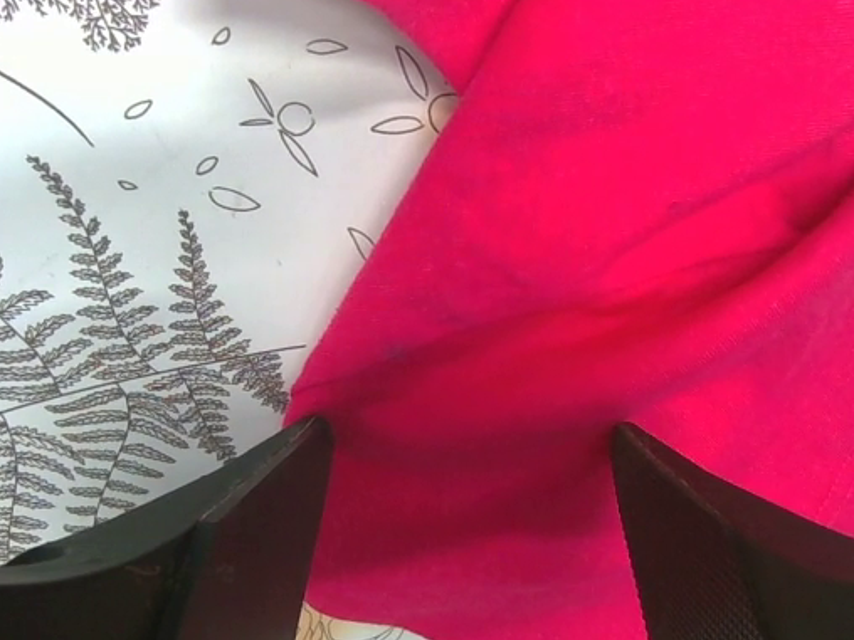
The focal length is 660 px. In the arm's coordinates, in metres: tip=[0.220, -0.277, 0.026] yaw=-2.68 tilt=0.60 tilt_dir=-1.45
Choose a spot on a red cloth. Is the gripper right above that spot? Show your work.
Red cloth: pixel (703, 200)
Going straight down, the gripper lands at: (464, 436)
Error right in the image ~ 0.050 m
Error up in the image ~ 0.052 m
Image right, in the arm's axes = (cos(yaw), sin(yaw)) = (cos(-2.68), sin(-2.68)) = (-0.895, -0.445)
Image up, in the arm's axes = (-sin(yaw), cos(yaw)) = (0.445, -0.895)
Move = error right * image right + error up * image up = 0.050 * (-0.895, -0.445) + 0.052 * (0.445, -0.895) = (-0.022, -0.069) m
New position = tip + move = (0.220, -0.277) + (-0.022, -0.069) = (0.198, -0.346) m
Length of the move = sqrt((-0.022)**2 + (-0.069)**2) = 0.072 m
Lined up (within 0.02 m)? 0.072 >= 0.02, so no
